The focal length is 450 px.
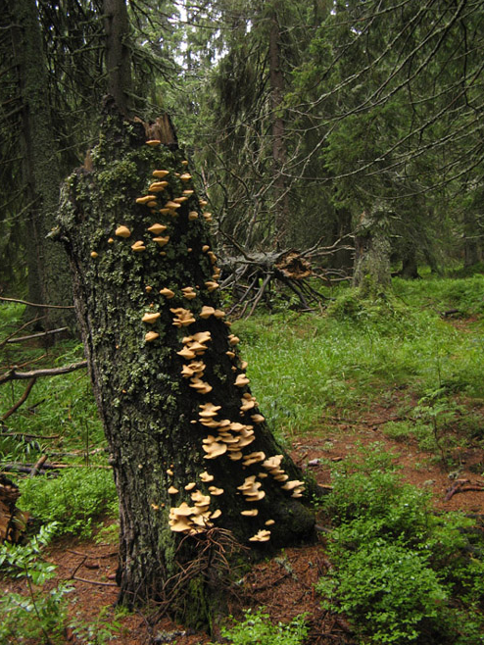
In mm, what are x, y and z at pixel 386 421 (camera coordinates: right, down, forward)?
(1539, 1048, 4787)

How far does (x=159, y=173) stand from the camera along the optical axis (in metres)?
2.37

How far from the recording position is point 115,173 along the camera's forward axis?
2.45 m

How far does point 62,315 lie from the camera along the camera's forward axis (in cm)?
875

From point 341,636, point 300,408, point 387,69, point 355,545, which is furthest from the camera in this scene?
point 387,69

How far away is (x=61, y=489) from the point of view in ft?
11.2

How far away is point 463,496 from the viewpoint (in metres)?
3.28

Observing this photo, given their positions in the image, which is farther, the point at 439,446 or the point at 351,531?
the point at 439,446

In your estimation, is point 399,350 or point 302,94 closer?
point 399,350

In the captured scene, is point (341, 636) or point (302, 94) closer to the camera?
point (341, 636)

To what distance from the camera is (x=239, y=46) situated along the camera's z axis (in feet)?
41.6

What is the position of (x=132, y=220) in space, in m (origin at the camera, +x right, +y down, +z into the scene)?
(-0.59, -0.55, 2.43)

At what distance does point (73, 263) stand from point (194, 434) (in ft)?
4.00

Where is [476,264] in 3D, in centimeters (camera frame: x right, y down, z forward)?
(1030, -256, 1970)

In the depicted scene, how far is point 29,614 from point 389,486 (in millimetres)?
1985

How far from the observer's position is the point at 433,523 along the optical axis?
2446 mm

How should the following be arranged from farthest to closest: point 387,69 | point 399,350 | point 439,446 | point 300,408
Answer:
point 387,69, point 399,350, point 300,408, point 439,446

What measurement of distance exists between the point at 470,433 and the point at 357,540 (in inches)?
93.5

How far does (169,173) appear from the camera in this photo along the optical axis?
245cm

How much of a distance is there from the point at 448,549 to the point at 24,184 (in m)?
9.73

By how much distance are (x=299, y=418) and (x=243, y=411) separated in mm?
2400

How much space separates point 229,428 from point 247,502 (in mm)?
417

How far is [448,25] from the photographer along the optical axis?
14.1 feet
